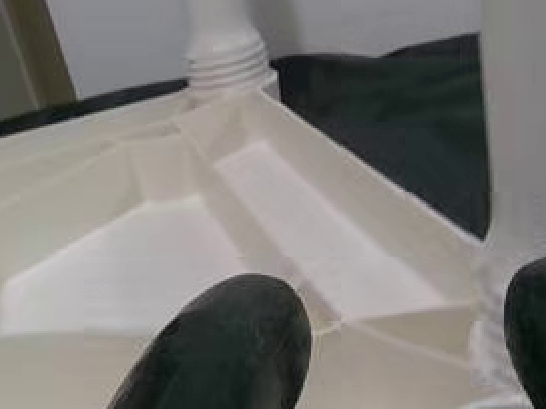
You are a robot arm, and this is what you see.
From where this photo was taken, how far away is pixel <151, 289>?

It's roughly 30.7 cm from the lens.

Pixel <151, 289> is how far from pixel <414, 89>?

~20.4 cm

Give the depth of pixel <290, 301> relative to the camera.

Somewhere near 9.6 cm.

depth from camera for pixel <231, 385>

About 7.5 cm from the camera.

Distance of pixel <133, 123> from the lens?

The depth is 42.3 cm.

